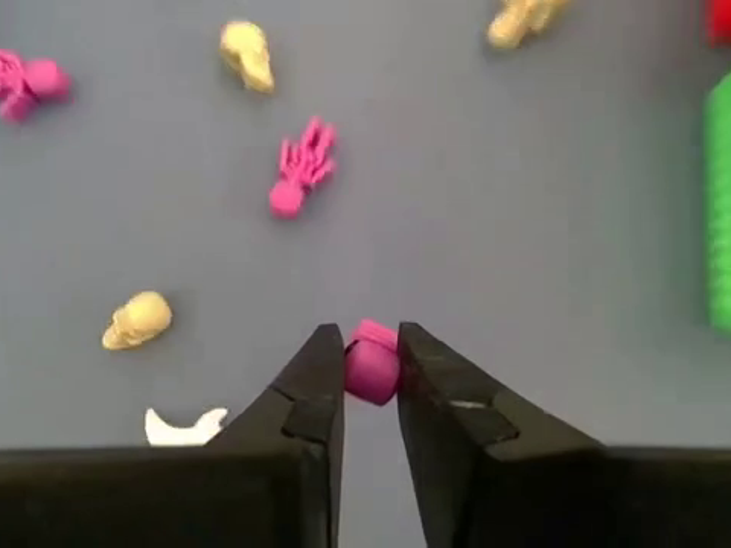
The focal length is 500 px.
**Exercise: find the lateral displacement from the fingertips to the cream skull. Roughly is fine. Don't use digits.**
Three inches to the left

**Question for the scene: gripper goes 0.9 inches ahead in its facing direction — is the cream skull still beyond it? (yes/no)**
Yes

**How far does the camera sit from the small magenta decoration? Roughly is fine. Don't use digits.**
Four inches

